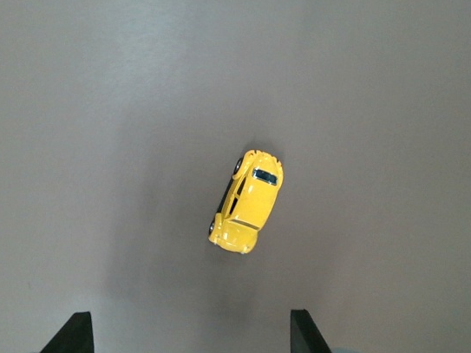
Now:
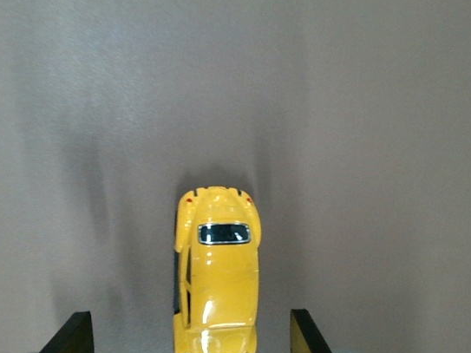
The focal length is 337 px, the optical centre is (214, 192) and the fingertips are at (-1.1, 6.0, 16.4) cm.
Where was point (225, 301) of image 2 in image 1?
[252, 209]
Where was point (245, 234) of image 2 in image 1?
[274, 181]
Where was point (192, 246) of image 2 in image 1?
[247, 176]
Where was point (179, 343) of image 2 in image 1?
[216, 226]
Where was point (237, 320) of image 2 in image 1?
[253, 222]
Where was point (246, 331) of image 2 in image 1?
[254, 233]
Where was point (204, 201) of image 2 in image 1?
[259, 157]
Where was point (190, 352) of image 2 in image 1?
[218, 233]
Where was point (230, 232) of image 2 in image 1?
[267, 177]
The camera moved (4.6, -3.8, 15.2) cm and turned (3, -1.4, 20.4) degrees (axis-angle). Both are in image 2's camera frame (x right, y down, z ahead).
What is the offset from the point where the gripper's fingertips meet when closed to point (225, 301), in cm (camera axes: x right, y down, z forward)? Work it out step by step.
In image 1: (252, 209)
Lens distortion: small
Without the rotation = (252, 209) rotated by (-3, 1.4, -20.4) degrees = (267, 211)
Disparity in y = 211 - 301 = -90 px
Pixels from centre = 211 - 192 = 19 px
Depth = (focal length · move down - pixels from centre · move ahead) / disparity = (337 · (-3.8) - 19 · 15.2) / (-90) = (-1280.6 - 288.8) / (-90) = -1569.4 / (-90) = 17.4 cm
Right of the camera = (x - centre x) · depth / focal length = (225 - 214) · 17.4 / 337 = 0.6 cm
Down from the camera = (y - centre y) · depth / focal length = (301 - 192) · 17.4 / 337 = 5.6 cm
From the fingertips = (right, down, depth) - fingertips = (0.6, 5.6, 17.4) - (-1.1, 6.0, 16.4) = (1.7, -0.4, 1.0) cm
Would the fingertips close on that exact spot? maybe
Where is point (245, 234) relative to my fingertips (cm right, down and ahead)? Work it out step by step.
In image 1: (274, 181)
Lens distortion: small
Without the rotation = (274, 181) rotated by (-3, 1.4, -20.4) degrees = (278, 177)
Disparity in y = 177 - 234 = -57 px
Pixels from centre = 177 - 192 = -15 px
Depth = (focal length · move down - pixels from centre · move ahead) / disparity = (337 · (-3.8) - (-15) · 15.2) / (-57) = (-1280.6 - (-228)) / (-57) = -1052.6 / (-57) = 18.5 cm
Right of the camera = (x - centre x) · depth / focal length = (245 - 214) · 18.5 / 337 = 1.7 cm
Down from the camera = (y - centre y) · depth / focal length = (234 - 192) · 18.5 / 337 = 2.3 cm
From the fingertips = (right, down, depth) - fingertips = (1.7, 2.3, 18.5) - (-1.1, 6.0, 16.4) = (2.8, -3.7, 2.1) cm
Would the fingertips close on that exact spot? no
